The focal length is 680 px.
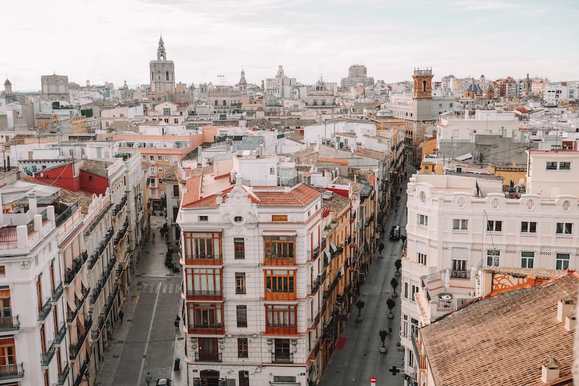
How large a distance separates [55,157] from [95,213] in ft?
58.4

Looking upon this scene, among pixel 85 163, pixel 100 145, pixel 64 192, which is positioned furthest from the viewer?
pixel 100 145

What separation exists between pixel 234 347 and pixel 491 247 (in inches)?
677

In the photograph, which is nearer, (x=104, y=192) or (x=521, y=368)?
(x=521, y=368)

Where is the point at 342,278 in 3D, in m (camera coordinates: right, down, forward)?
(4.51, 7.29, 57.78)

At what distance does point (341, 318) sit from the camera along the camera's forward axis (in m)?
57.2

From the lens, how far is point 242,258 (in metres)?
42.6

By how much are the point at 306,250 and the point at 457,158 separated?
27676 mm

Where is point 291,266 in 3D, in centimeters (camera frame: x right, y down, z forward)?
(10, 462, 4266)

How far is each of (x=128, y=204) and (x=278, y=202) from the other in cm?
3462

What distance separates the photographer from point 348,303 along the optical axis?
60.8 metres

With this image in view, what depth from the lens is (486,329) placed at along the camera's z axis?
2602 cm

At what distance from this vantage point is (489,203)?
132 ft

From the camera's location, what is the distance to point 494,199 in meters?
40.1

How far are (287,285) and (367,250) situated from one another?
31.5 meters

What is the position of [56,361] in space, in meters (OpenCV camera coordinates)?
(-13.07, 9.46, 38.25)

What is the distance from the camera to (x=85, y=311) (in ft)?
155

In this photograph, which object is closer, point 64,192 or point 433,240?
point 433,240

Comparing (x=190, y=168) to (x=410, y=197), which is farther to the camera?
(x=190, y=168)

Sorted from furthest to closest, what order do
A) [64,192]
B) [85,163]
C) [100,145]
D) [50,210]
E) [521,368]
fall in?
[100,145], [85,163], [64,192], [50,210], [521,368]

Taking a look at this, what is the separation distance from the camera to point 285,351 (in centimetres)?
4384

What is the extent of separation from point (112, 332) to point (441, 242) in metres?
29.9

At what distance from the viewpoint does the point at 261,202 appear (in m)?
42.3
